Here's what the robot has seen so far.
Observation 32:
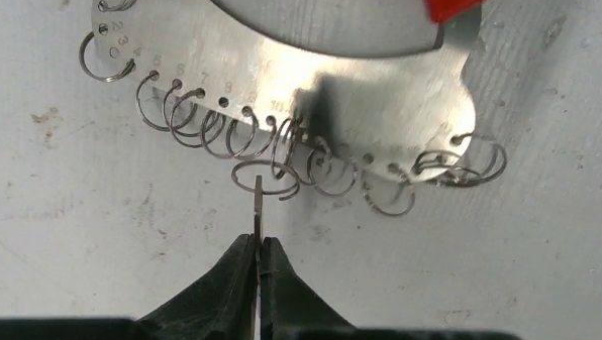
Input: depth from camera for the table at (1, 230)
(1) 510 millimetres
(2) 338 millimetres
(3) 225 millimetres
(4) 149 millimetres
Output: 3
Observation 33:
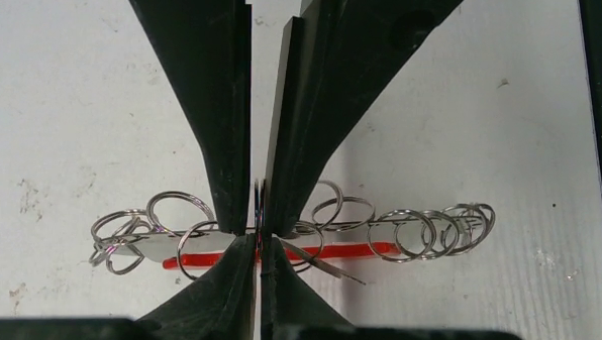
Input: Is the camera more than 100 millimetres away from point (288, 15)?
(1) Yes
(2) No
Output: 1
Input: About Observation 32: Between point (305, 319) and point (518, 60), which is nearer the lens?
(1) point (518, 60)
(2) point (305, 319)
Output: 2
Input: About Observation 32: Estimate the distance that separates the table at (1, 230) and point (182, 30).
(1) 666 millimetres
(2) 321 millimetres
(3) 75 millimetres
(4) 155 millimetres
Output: 4
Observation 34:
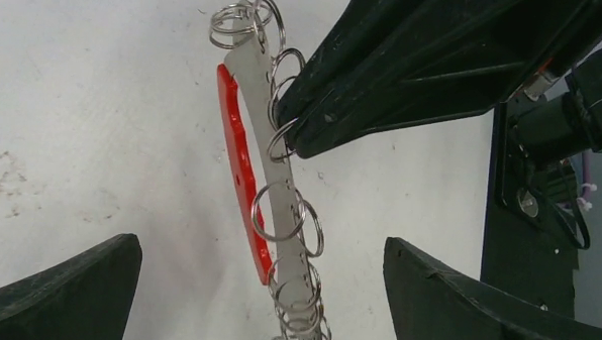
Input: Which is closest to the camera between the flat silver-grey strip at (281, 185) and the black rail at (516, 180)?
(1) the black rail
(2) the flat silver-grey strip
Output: 2
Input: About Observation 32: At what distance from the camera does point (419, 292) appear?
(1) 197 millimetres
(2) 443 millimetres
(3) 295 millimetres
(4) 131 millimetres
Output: 1
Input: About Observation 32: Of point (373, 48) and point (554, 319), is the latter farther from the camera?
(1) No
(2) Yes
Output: 2
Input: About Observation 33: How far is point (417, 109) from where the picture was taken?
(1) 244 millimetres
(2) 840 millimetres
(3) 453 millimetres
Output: 1
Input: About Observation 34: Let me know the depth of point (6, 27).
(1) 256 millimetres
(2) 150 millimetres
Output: 1
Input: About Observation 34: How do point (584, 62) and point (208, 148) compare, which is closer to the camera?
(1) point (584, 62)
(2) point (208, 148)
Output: 2
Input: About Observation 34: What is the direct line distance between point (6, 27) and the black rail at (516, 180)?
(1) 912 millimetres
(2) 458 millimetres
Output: 2
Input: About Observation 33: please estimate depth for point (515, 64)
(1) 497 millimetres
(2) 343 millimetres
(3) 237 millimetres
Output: 3
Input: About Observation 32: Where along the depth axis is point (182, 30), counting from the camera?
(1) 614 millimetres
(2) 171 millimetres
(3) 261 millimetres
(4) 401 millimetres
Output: 2
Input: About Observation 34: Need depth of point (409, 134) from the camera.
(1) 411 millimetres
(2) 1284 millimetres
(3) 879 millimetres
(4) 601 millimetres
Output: 1
